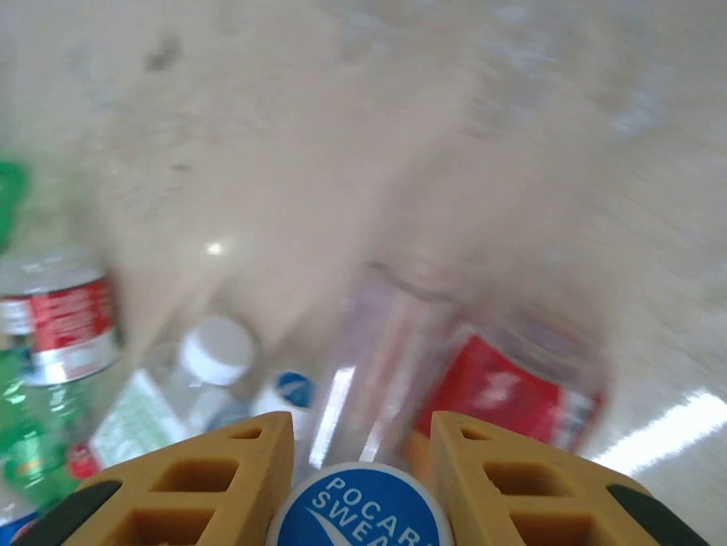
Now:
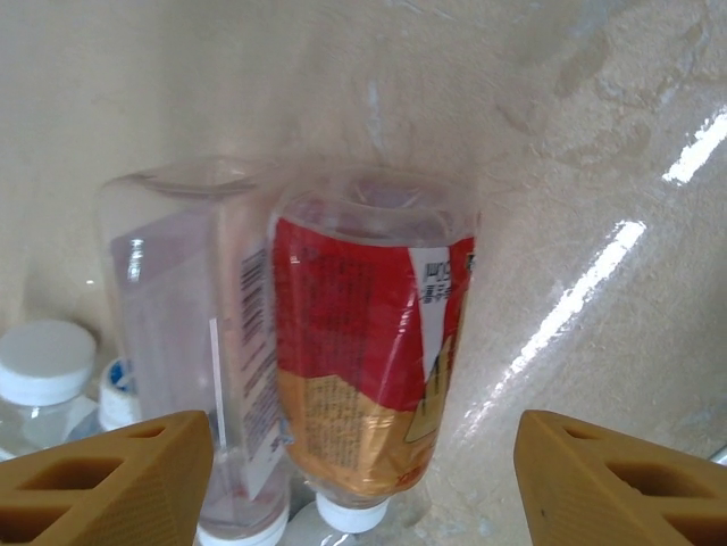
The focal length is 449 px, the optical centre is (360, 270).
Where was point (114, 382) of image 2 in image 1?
[278, 389]
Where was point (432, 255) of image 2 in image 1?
[573, 396]
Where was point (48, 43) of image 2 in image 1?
[323, 138]
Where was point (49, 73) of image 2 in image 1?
[314, 156]
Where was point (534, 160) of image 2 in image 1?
[665, 347]
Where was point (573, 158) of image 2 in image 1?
[699, 357]
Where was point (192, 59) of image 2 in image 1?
[423, 183]
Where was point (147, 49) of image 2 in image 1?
[392, 166]
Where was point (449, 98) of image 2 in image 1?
[610, 278]
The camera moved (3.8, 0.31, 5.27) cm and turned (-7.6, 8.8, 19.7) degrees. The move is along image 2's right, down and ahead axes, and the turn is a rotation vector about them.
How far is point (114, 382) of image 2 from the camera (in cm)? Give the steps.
Match in image 1: (278, 389)
Lens distortion: small
Without the rotation = (278, 389) rotated by (7.6, -8.8, -19.7) degrees = (245, 363)
Disparity in x = 245 - 114 = 131 px
Pixels from centre = 245 - 360 = -115 px
Depth = (focal length * move right - pixels from centre * move ahead) / disparity = (449 * 3.8 - (-115) * 5.27) / 131 = (1706.2 - (-606.05)) / 131 = 2312.25 / 131 = 17.7 cm
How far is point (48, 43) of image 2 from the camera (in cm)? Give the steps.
Match in image 1: (323, 138)
Lens distortion: small
Without the rotation = (323, 138) rotated by (7.6, -8.8, -19.7) degrees = (193, 100)
Disparity in x = 193 - 48 = 145 px
Pixels from centre = 193 - 360 = -167 px
Depth = (focal length * move right - pixels from centre * move ahead) / disparity = (449 * 3.8 - (-167) * 5.27) / 145 = (1706.2 - (-880.09)) / 145 = 2586.29 / 145 = 17.8 cm
